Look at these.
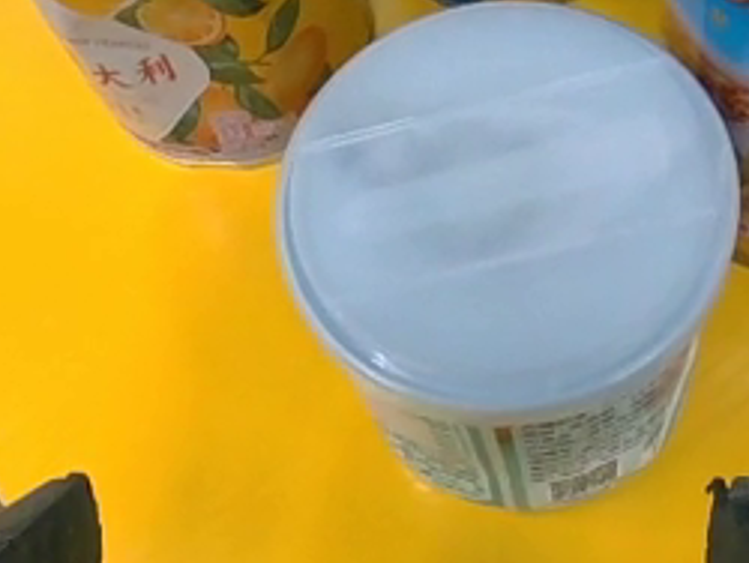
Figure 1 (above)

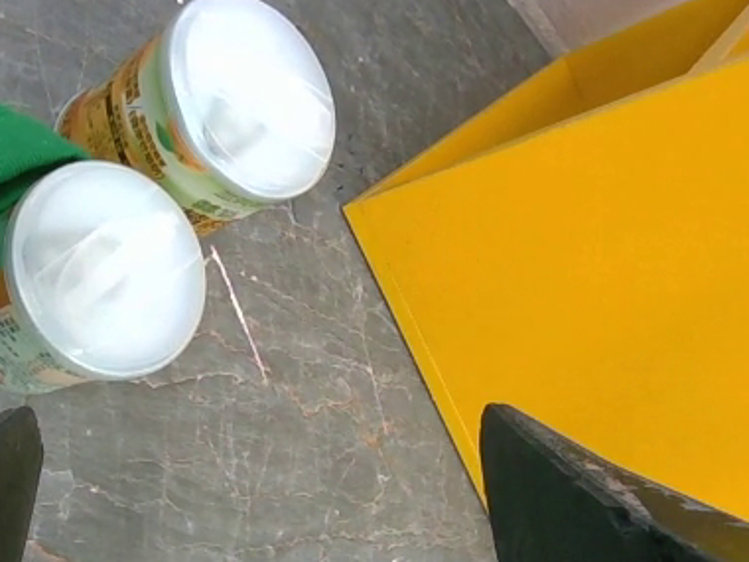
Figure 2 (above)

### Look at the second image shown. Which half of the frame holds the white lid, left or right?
left

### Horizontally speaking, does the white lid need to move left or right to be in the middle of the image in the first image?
left

